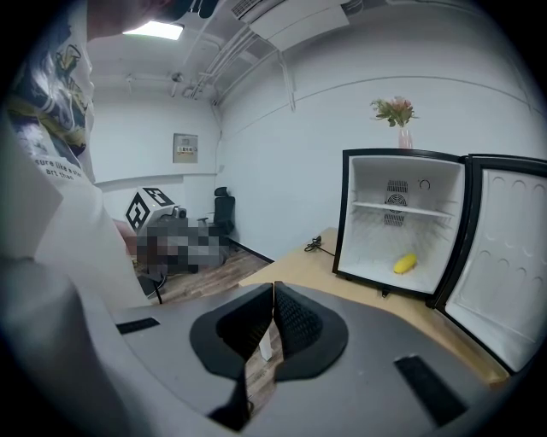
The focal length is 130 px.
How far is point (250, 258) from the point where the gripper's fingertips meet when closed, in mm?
1991

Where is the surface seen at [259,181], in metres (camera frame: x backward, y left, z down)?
(-1.642, 0.194, -0.478)

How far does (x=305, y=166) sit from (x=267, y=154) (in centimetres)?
55.4

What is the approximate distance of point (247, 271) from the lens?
5.348 ft

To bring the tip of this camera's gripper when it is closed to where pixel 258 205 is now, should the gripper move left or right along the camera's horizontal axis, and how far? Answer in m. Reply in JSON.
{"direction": "left", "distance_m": 0.205}

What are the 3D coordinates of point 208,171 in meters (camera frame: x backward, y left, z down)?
(-2.179, 1.212, -0.872)

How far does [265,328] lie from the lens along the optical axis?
0.290ft

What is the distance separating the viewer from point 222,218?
2.199 metres

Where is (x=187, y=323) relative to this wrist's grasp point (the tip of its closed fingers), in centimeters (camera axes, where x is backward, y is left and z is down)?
(6.1, 3.5, -0.1)

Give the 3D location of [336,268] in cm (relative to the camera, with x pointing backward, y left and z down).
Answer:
(-44.8, -23.7, 19.3)

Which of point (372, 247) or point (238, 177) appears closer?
point (372, 247)

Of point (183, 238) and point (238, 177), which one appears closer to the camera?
point (183, 238)

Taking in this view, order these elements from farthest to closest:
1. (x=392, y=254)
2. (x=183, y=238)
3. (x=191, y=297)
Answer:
(x=191, y=297), (x=392, y=254), (x=183, y=238)

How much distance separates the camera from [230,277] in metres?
1.498

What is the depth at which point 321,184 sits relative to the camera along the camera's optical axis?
3.701 feet

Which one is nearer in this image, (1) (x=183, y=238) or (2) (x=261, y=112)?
(1) (x=183, y=238)

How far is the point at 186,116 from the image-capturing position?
5.373ft

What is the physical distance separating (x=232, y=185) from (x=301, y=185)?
4.122 ft

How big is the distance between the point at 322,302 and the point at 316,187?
1203 mm

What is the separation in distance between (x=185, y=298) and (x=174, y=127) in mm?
2507

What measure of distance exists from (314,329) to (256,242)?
6.225 ft

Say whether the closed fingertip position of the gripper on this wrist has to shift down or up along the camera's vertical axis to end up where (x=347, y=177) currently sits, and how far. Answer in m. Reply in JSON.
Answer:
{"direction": "up", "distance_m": 0.180}

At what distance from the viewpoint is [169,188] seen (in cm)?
176.0

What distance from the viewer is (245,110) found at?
1.591m

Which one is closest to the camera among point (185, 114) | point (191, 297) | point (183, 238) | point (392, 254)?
point (183, 238)

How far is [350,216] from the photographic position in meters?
0.411

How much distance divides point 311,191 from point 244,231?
4.217 feet
